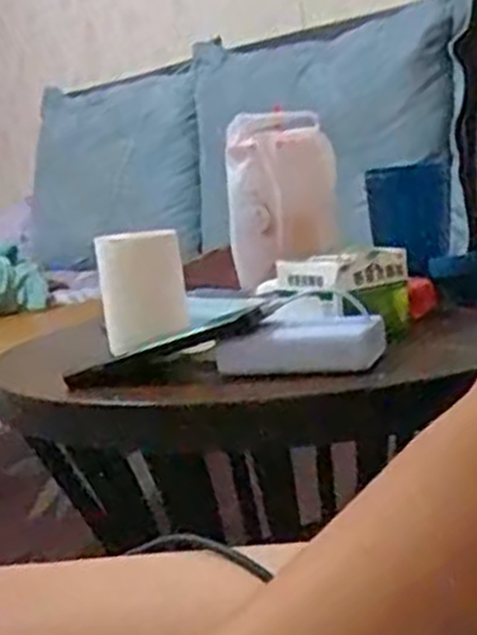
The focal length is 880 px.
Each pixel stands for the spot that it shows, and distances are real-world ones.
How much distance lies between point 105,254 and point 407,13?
1355mm

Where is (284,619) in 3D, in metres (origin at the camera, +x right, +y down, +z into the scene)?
(0.017, 0.111, 0.315)

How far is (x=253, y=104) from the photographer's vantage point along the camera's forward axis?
85.34 inches

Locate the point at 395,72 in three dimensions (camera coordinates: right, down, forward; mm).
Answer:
(314, -482, 1801)

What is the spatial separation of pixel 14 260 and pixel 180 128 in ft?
2.083

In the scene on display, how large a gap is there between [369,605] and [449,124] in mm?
1563

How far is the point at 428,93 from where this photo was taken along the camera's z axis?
1770 millimetres

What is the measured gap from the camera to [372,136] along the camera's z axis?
1814 millimetres

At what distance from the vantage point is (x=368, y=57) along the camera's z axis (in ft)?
6.302

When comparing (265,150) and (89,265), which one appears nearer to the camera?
(265,150)

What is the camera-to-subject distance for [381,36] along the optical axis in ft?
6.313

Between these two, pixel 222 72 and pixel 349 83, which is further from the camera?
pixel 222 72

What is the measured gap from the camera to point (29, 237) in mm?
2860

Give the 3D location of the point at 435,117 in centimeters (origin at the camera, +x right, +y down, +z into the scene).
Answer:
(39.1, -39.2, 177.0)

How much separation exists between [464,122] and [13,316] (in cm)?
110.1

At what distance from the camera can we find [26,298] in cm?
214.4

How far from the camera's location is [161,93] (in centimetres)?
257.6

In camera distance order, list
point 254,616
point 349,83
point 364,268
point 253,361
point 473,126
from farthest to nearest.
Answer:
1. point 349,83
2. point 473,126
3. point 364,268
4. point 253,361
5. point 254,616

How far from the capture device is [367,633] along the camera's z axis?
1.016 feet

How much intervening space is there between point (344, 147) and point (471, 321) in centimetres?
104.2

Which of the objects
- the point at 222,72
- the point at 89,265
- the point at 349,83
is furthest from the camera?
the point at 89,265

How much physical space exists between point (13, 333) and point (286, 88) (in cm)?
84.6

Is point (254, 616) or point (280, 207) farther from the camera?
point (280, 207)
